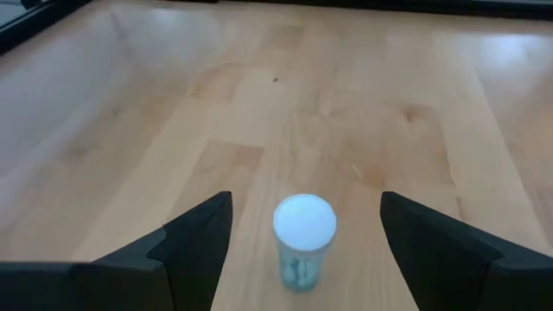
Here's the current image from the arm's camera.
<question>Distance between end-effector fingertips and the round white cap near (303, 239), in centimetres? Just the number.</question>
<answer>1.3</answer>
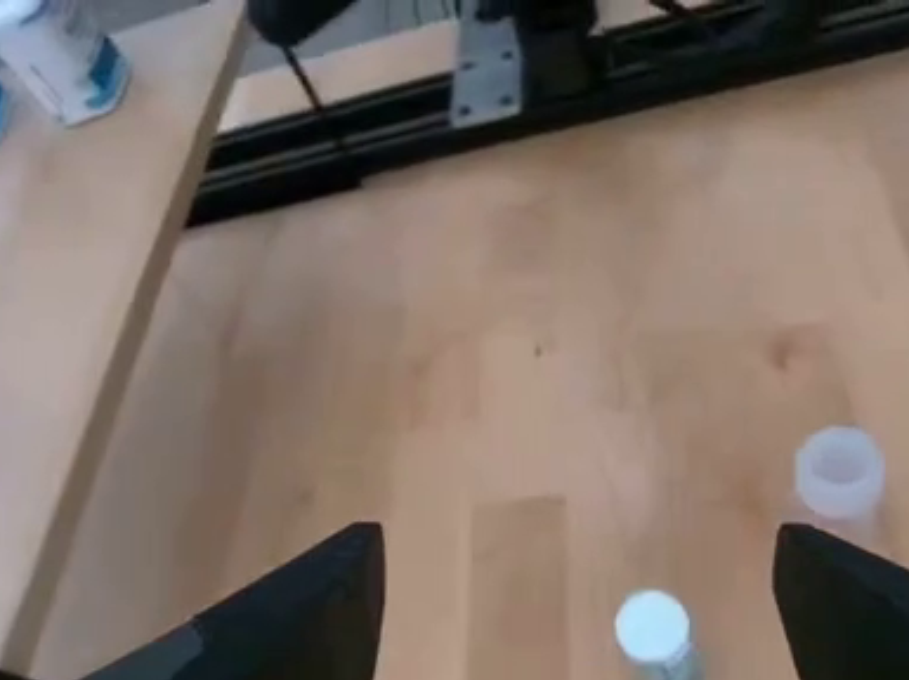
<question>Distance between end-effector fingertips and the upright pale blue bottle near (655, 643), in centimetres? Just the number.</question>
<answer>17.2</answer>
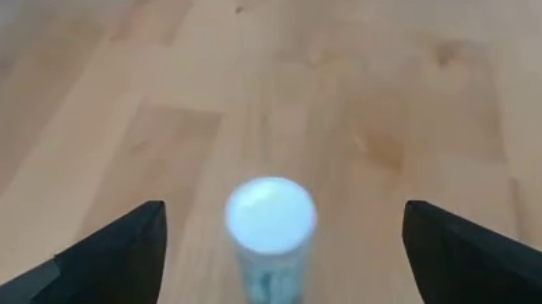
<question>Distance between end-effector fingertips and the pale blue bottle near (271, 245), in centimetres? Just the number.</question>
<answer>1.8</answer>
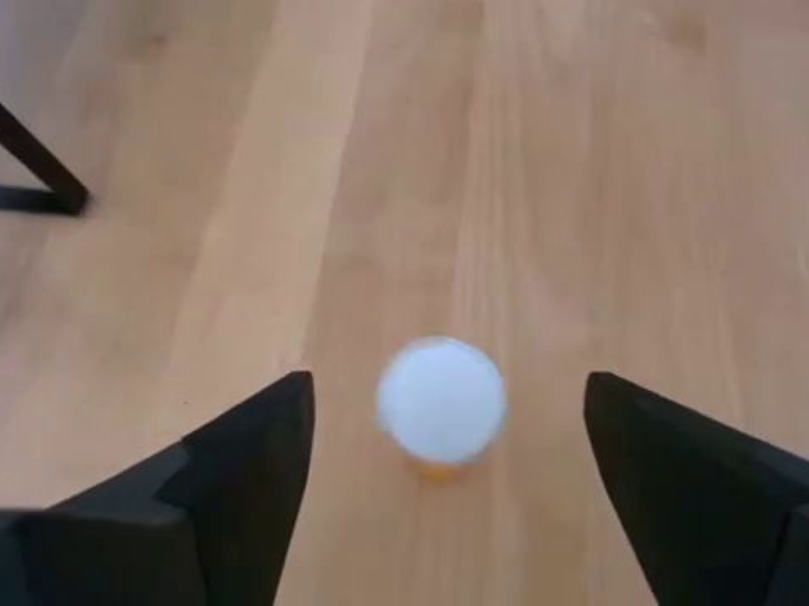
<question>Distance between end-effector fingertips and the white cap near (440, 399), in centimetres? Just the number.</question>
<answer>0.2</answer>
